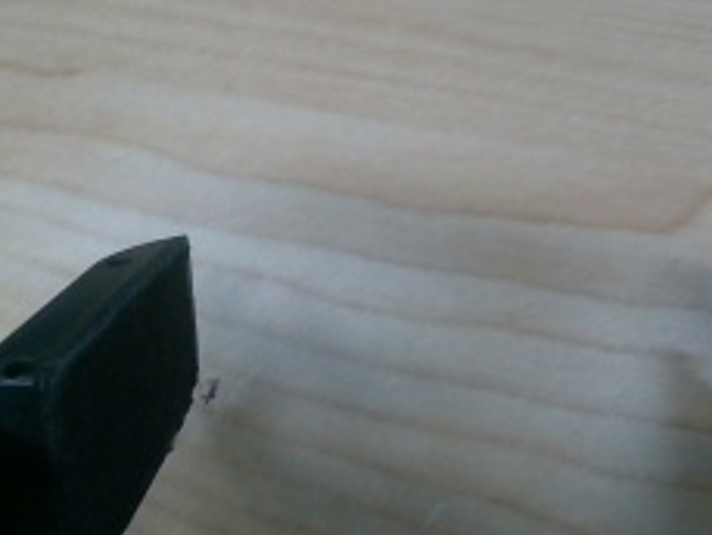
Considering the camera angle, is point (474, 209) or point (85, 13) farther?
point (85, 13)

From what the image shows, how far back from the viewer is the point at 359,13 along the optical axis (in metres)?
0.149

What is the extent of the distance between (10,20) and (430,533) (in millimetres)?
145

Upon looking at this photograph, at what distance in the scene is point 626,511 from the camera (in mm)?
96

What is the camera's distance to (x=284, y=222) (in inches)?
4.92

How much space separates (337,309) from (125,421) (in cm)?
4.6

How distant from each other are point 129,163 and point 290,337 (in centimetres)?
5.1

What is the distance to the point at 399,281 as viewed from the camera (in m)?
0.117

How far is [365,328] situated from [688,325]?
5.3 cm

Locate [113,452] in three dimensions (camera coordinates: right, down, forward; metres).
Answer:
(-0.025, 0.019, 0.074)

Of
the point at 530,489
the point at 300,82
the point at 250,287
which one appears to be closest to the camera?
the point at 530,489

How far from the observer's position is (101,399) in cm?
7.1

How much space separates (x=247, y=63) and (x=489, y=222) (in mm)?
64

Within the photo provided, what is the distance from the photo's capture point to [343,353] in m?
0.112

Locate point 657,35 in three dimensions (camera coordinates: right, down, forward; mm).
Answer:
(64, -49, 138)

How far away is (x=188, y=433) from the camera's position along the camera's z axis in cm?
10.8

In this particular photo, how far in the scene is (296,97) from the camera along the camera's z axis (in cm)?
13.9

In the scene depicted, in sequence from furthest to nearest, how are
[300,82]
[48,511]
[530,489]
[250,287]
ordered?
1. [300,82]
2. [250,287]
3. [530,489]
4. [48,511]

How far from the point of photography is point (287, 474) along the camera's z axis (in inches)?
4.08

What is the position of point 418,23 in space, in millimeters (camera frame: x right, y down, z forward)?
(14, -54, 146)

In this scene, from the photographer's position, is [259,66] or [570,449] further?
[259,66]

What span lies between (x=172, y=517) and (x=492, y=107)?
3.67 inches

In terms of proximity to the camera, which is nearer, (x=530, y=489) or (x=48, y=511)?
(x=48, y=511)
